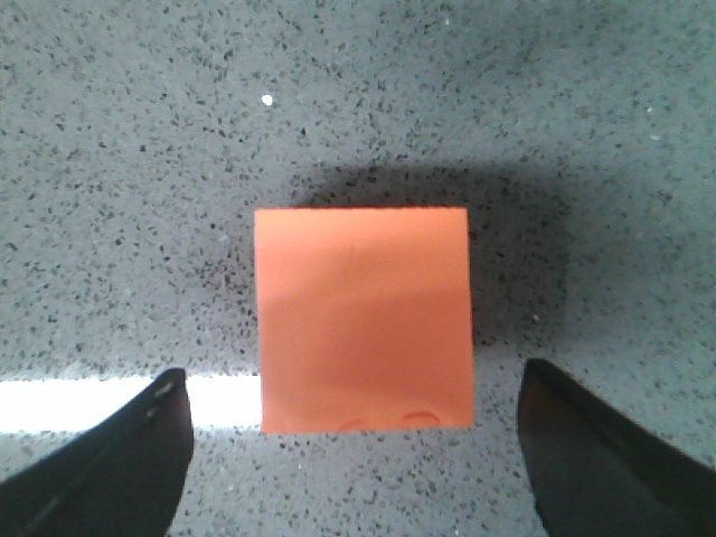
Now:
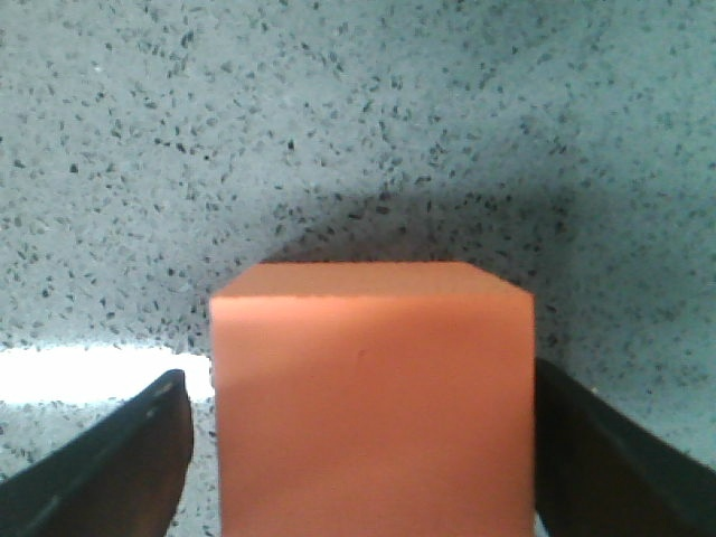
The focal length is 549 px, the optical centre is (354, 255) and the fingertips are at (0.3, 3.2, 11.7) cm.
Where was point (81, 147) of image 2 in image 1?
[148, 132]
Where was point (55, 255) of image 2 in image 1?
[126, 213]
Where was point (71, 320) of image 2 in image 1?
[136, 262]
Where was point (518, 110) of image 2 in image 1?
[471, 105]
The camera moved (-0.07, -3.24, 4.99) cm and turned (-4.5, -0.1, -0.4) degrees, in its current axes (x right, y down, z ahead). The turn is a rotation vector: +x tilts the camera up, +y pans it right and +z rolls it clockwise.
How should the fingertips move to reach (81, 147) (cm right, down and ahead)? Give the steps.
Same point in image 1: (148, 132)
Lens distortion: small
Without the rotation = (148, 132) rotated by (4.5, 0.1, 0.4) degrees = (146, 84)
Shift in x = 146 − 81 = 65 px
Pixels from centre = 146 − 354 = -208 px
Depth = (focal length × move right − pixels from centre × move ahead) ÷ shift = (549 × (-0.07) − (-208) × 4.99) ÷ 65 = (-38.43 − (-1037.92)) ÷ 65 = 999.49 ÷ 65 = 15.4 cm
Right of the camera = (x − centre x) × depth ÷ focal length = (81 − 354) × 15.4 ÷ 549 = -7.7 cm
Down from the camera = (y − centre y) × depth ÷ focal length = (147 − 255) × 15.4 ÷ 549 = -3.0 cm
Offset = (right, down, depth) − fingertips = (-7.7, -3.0, 15.4) − (0.3, 3.2, 11.7) = (-8.0, -6.2, 3.7) cm
Between the fingers? no
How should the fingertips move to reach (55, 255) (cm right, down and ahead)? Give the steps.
Same point in image 1: (126, 213)
Lens distortion: small
Without the rotation = (126, 213) rotated by (4.5, 0.1, 0.4) degrees = (125, 168)
Shift in y = 168 − 255 = -87 px
Pixels from centre = 168 − 255 = -87 px
Depth = (focal length × move down − pixels from centre × move ahead) ÷ shift = (549 × (-3.24) − (-87) × 4.99) ÷ (-87) = (-1778.76 − (-434.13)) ÷ (-87) = -1344.63 ÷ (-87) = 15.5 cm
Right of the camera = (x − centre x) × depth ÷ focal length = (55 − 354) × 15.5 ÷ 549 = -8.4 cm
Down from the camera = (y − centre y) × depth ÷ focal length = (255 − 255) × 15.5 ÷ 549 = 0.0 cm
Offset = (right, down, depth) − fingertips = (-8.4, 0.0, 15.5) − (0.3, 3.2, 11.7) = (-8.7, -3.2, 3.8) cm
Between the fingers? no
